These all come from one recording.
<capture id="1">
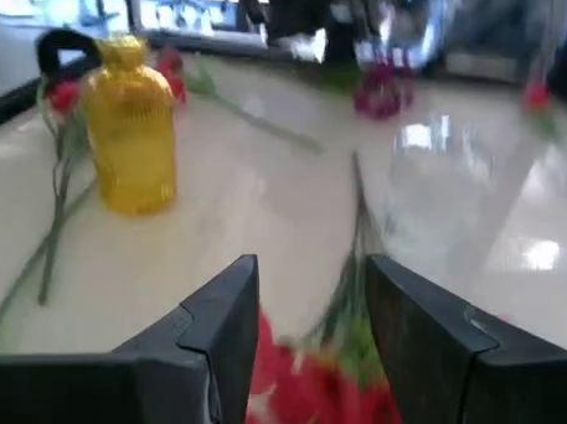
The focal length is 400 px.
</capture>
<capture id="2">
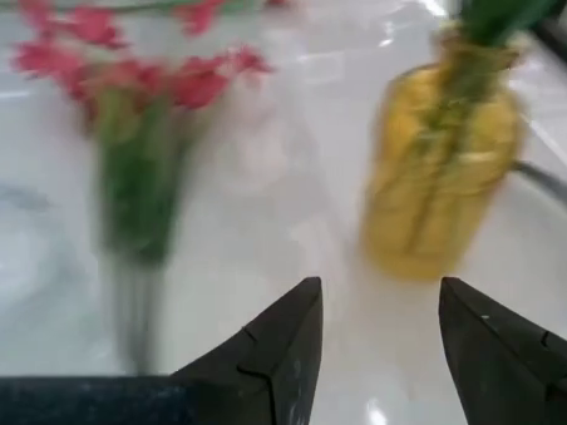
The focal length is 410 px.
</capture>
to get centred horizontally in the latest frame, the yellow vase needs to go left.
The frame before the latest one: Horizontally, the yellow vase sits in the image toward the left.
